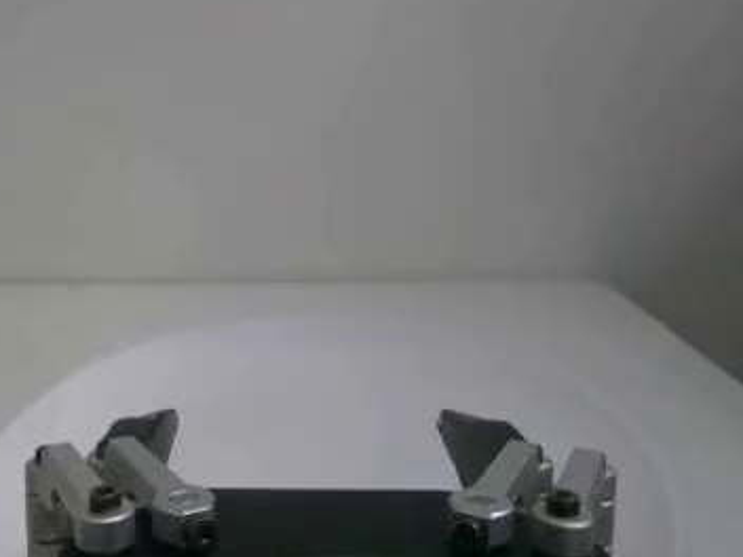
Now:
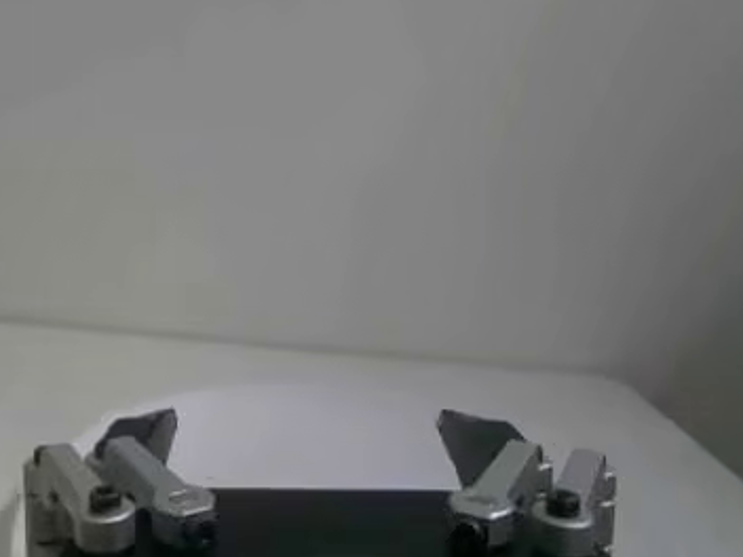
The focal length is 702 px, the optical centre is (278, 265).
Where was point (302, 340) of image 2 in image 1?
[279, 276]
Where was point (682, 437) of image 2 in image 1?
[665, 340]
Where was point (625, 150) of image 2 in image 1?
[595, 50]
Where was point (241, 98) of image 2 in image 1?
[190, 30]
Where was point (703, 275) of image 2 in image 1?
[682, 173]
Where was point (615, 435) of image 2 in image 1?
[596, 344]
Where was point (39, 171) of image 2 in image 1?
out of view
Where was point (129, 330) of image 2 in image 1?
[102, 282]
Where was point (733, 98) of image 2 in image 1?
out of view
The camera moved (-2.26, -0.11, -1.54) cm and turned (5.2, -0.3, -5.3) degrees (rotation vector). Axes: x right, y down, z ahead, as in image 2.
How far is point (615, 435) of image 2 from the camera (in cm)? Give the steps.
Match in image 1: (596, 344)
Lens distortion: small
Without the rotation = (596, 344) rotated by (-5.2, 0.3, 5.3) degrees = (594, 440)
Parallax in x = 594 - 615 = -21 px
Pixels from centre = 594 - 278 = 316 px
Depth = (focal length · move right - pixels from centre · move ahead) / parallax = (702 · (-2.26) - 316 · (-1.54)) / (-21) = (-1586.52 - (-486.64)) / (-21) = -1099.88 / (-21) = 52.4 cm
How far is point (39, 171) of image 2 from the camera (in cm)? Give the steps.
Match in image 1: out of view, so can't triangulate
Depth ≈ 64.7 cm
